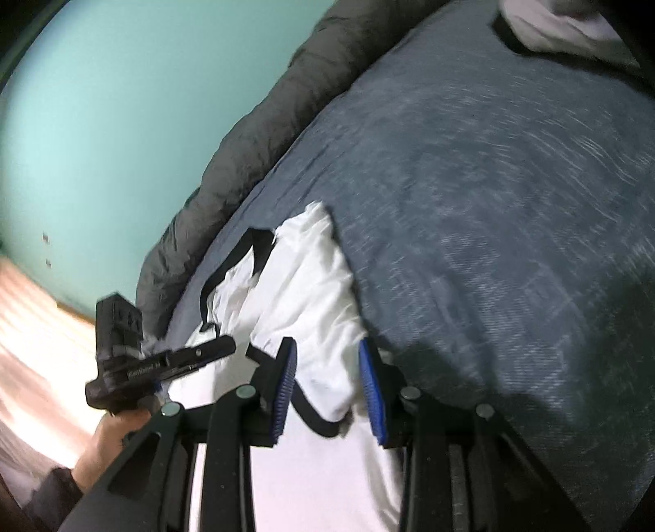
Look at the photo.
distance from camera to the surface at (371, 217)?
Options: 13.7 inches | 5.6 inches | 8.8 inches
8.8 inches
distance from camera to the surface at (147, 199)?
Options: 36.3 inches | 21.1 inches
36.3 inches
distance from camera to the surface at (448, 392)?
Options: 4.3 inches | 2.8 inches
4.3 inches
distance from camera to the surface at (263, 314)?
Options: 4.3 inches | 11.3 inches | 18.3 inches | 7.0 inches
11.3 inches
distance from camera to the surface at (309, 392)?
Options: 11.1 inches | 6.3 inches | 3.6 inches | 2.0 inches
6.3 inches
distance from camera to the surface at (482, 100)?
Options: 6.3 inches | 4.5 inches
6.3 inches
